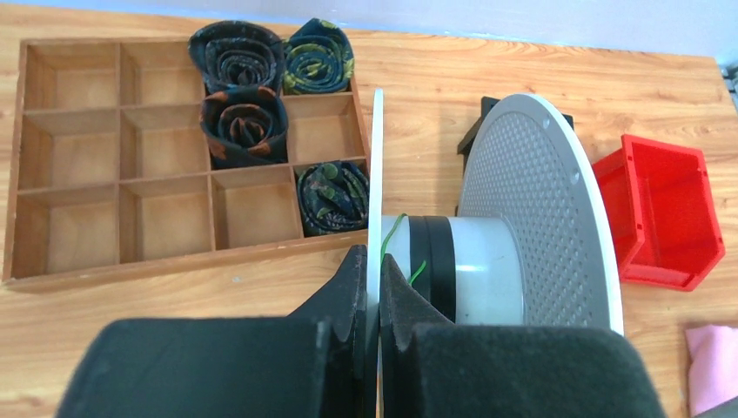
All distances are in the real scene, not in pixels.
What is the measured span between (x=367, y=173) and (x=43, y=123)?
0.340 metres

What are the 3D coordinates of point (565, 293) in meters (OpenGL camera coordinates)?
(0.060, -0.025, -0.118)

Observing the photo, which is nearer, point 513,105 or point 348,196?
point 513,105

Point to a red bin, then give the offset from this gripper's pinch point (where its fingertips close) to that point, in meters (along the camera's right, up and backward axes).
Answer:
(661, 213), offset (0.404, 0.017, -0.374)

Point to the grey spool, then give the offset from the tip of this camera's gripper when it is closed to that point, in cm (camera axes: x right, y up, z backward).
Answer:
(531, 200), offset (6.1, 2.3, 0.5)

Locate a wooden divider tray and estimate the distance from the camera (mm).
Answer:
[174, 259], 354 mm

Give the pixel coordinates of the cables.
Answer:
(385,242)

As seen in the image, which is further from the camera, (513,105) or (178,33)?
(178,33)

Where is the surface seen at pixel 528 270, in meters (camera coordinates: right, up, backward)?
(0.059, -0.022, -0.143)

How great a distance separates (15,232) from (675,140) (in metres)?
0.856

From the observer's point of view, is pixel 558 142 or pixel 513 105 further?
pixel 513 105

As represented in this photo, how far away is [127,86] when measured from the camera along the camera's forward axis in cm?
41.5

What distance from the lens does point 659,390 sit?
17.99 inches

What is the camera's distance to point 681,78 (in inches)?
25.31

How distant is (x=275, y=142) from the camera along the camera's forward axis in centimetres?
39.0

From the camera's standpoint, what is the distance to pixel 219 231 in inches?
15.45

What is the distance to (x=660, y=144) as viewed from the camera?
0.480 m

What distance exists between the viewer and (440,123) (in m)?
0.516

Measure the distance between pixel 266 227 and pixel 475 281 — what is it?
12.43 inches

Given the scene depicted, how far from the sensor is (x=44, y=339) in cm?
35.2

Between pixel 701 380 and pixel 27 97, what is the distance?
81.5 centimetres
